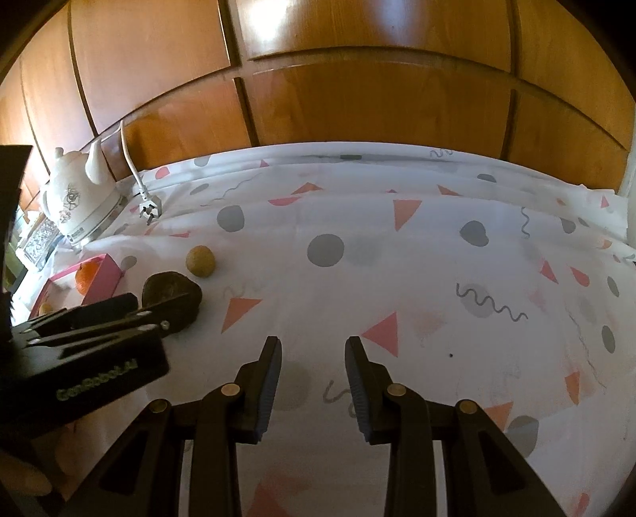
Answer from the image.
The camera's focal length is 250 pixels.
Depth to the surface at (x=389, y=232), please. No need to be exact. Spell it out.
two hundred six millimetres
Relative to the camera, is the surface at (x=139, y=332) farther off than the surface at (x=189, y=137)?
no
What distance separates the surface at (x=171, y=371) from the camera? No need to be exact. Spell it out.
one hundred thirty-three millimetres
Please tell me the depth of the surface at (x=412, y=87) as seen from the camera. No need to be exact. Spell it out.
two hundred forty-seven millimetres
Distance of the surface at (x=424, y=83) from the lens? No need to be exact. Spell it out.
two hundred thirty-nine millimetres
